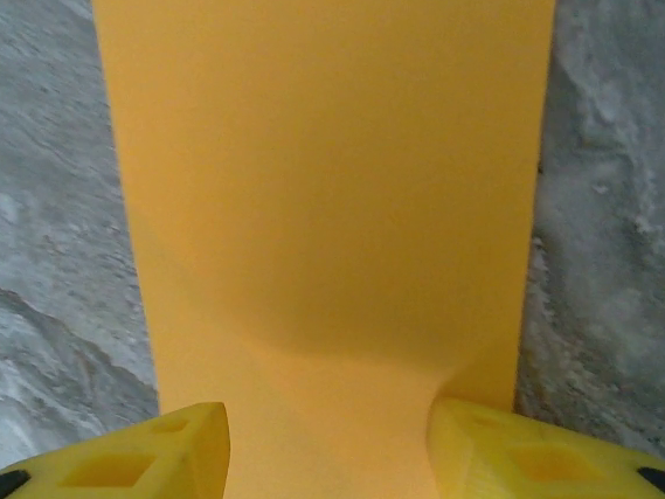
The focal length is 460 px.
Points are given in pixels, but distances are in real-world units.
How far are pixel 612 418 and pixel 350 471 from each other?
5.7 centimetres

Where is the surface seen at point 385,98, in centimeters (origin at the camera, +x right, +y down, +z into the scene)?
(0.9, -2.6, 7.7)

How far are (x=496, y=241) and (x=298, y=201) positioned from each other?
38 mm

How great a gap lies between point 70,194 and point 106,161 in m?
0.023

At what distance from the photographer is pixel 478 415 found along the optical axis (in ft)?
0.266

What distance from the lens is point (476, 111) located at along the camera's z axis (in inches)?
2.82

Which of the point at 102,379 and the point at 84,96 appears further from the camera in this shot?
the point at 102,379

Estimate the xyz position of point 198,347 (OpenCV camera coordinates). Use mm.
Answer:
(-36, 26, 122)

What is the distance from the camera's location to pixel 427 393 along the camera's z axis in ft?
0.296

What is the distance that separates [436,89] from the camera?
0.240 feet

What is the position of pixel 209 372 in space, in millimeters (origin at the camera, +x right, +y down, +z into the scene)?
(-33, 33, 123)

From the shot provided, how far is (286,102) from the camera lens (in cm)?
8.7

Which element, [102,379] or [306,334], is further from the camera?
[102,379]

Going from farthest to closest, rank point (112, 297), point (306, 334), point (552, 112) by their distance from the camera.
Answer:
point (112, 297) > point (306, 334) > point (552, 112)

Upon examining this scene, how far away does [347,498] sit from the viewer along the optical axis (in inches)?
4.29

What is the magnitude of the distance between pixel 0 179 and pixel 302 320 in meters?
0.124

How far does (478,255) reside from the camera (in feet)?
0.256

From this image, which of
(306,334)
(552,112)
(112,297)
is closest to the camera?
(552,112)

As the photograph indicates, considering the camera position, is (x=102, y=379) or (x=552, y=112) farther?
(x=102, y=379)

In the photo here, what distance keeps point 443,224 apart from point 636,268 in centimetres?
2.9

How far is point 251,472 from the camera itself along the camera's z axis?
4.94 inches

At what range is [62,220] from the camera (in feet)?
0.462

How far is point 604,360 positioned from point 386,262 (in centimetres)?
4.0
